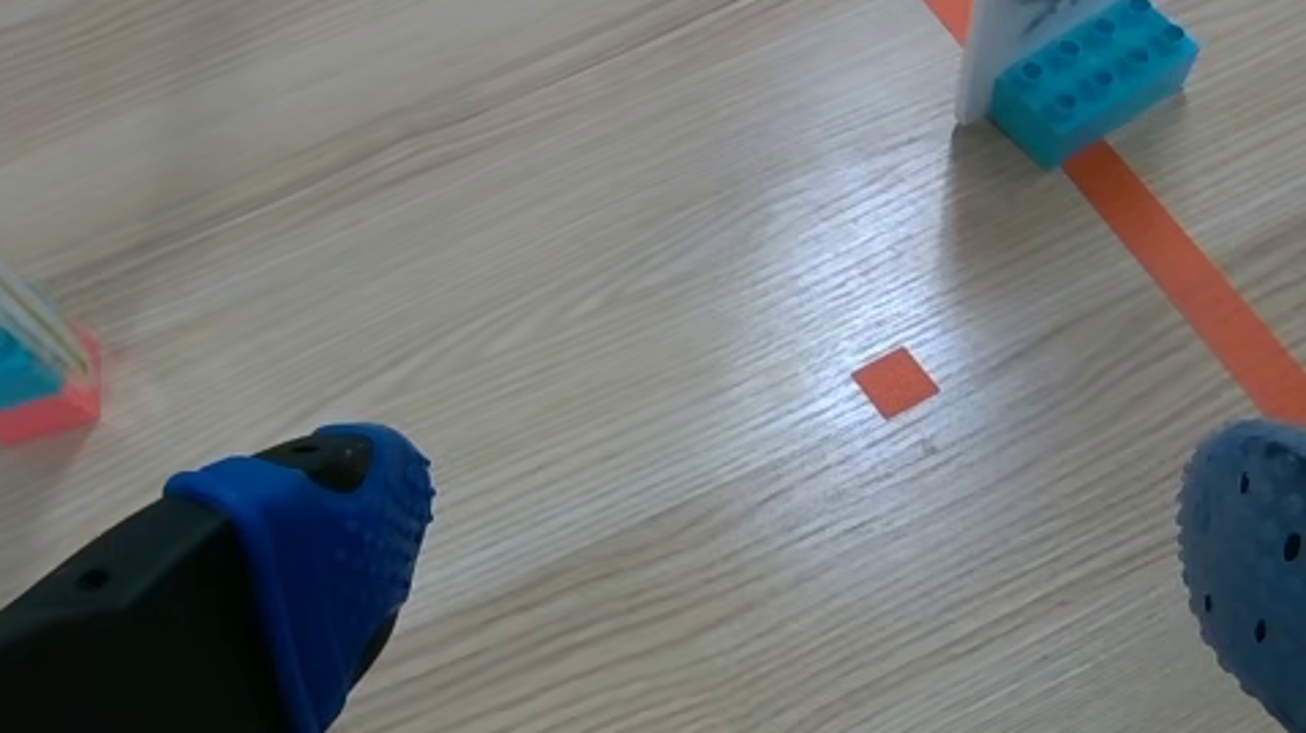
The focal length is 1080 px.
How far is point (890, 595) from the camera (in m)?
0.31
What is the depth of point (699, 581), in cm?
31.4
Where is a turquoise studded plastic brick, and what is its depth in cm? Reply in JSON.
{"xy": [1127, 58], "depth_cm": 35.5}
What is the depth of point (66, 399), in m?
0.34
